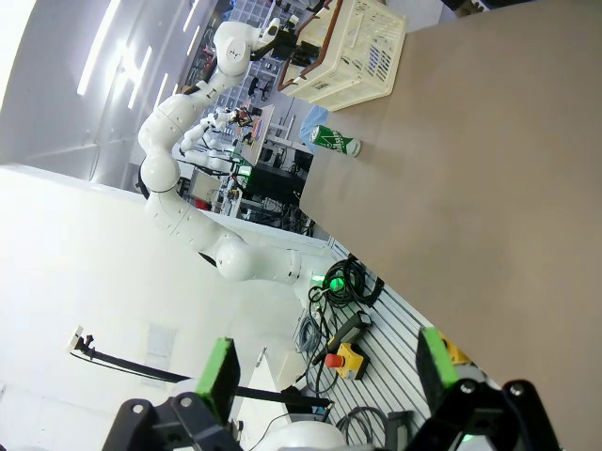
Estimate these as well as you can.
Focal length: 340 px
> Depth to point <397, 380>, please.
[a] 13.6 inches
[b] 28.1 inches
b
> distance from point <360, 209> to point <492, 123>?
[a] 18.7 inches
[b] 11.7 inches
a
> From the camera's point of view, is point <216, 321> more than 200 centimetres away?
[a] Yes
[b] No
b
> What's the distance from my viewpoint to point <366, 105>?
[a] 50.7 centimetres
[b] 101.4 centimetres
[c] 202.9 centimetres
b
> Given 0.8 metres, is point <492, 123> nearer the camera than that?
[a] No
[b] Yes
b
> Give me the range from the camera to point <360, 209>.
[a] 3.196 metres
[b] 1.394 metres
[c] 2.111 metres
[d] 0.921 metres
d
